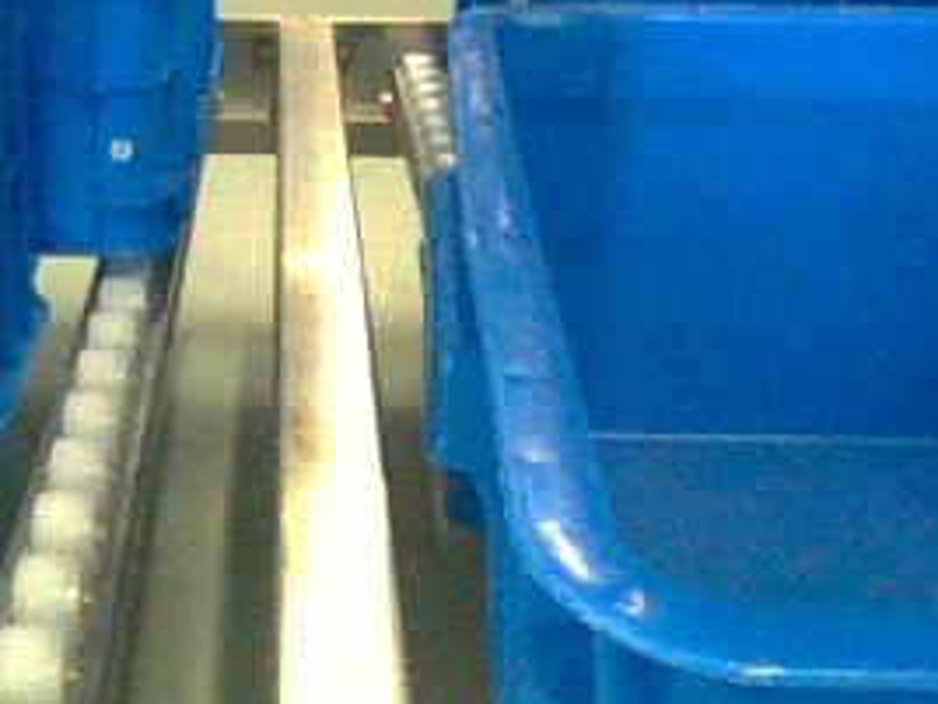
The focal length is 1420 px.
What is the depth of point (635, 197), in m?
0.477
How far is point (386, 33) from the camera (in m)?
1.025
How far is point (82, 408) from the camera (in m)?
0.546
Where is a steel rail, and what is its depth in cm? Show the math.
Position in the image: (323, 530)
Edges: (278, 534), (390, 534)
Size in pixels = 390 - 278 = 112 px
Real size ~ 3.7 cm
Depth = focal length * real size / size in pixels = 1420 * 3.7 / 112 = 46.9 cm
